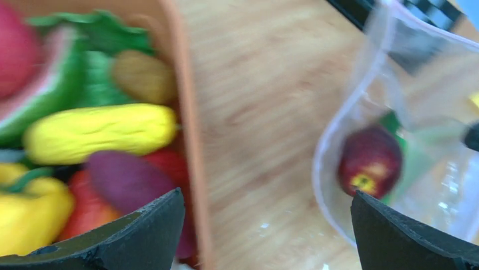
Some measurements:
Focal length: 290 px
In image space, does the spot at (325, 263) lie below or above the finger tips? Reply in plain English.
In the picture, the spot at (325, 263) is below the finger tips.
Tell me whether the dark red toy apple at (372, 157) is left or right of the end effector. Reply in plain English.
For the dark red toy apple at (372, 157), it's right.
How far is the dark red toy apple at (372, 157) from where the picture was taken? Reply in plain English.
It's 285 millimetres away.
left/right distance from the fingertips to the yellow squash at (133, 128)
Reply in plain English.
Roughly 113 millimetres left.
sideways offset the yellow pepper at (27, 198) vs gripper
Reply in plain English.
From here, 163 millimetres left.
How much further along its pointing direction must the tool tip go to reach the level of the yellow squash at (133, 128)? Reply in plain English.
91 millimetres in the pointing direction.
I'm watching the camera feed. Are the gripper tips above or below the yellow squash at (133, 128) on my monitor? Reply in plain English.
The gripper tips appear below the yellow squash at (133, 128) in the photo.
